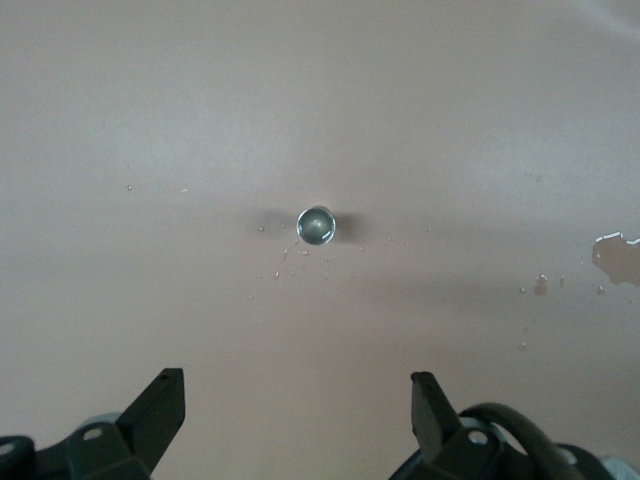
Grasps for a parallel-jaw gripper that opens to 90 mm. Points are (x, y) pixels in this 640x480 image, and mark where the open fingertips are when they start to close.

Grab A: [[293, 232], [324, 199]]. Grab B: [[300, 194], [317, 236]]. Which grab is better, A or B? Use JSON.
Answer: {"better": "A", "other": "finger_hits_object"}

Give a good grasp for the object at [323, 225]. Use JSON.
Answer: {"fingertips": [[293, 213], [340, 234]]}

